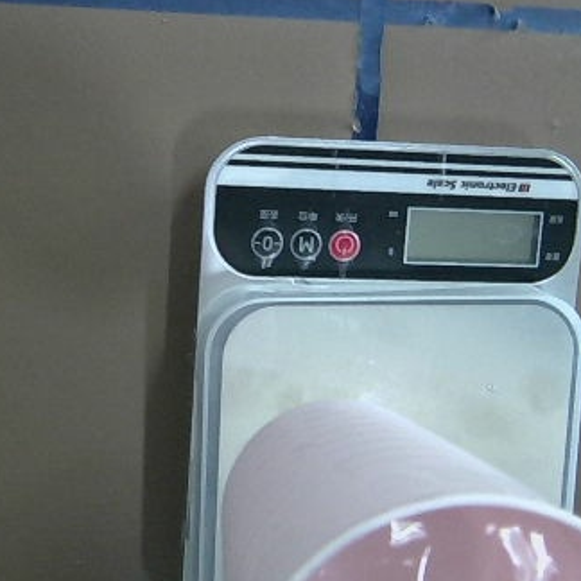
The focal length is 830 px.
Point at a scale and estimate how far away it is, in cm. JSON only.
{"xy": [398, 275], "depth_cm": 31.3}
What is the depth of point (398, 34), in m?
0.32
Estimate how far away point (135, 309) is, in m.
0.32
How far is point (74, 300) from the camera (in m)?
0.32
